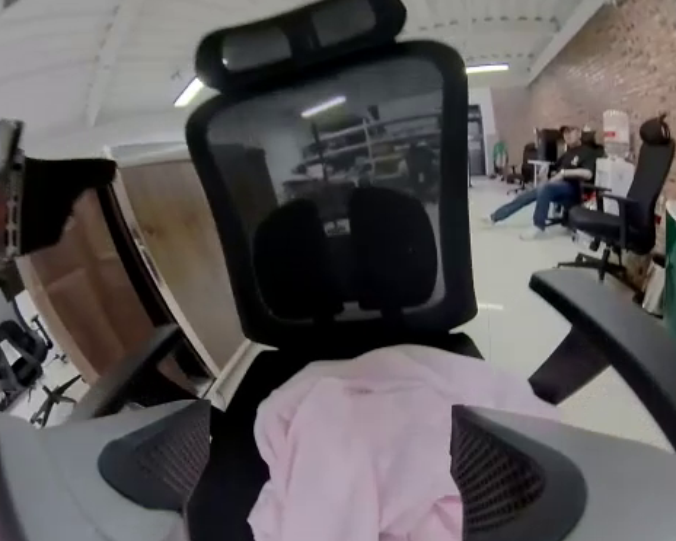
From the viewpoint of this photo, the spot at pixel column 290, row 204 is 36.8 centimetres away.
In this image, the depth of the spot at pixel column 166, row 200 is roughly 67.3 centimetres.
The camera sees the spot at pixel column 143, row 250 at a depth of 57.9 centimetres.
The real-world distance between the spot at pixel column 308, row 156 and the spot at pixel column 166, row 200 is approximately 66.6 centimetres.
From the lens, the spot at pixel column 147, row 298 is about 60.7 centimetres away.
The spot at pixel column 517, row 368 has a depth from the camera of 74.2 centimetres.
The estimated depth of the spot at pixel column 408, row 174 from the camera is 32.5 centimetres.
